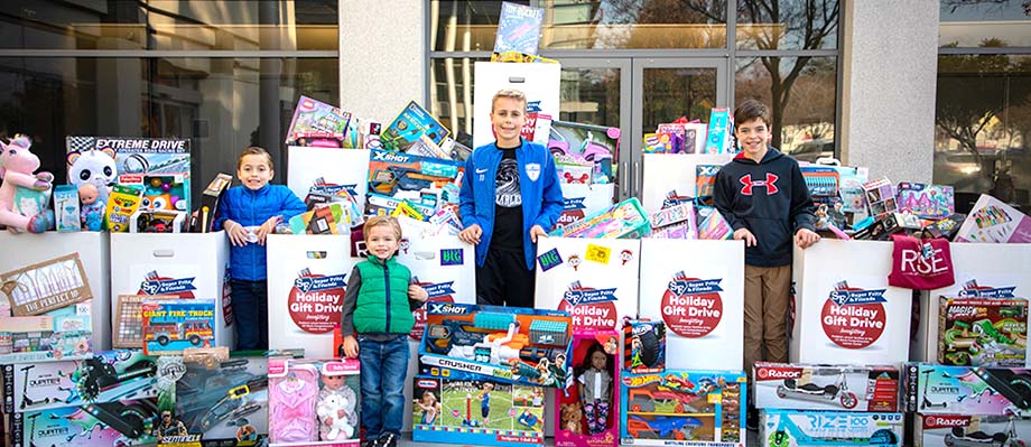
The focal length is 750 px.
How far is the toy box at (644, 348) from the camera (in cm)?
359.8
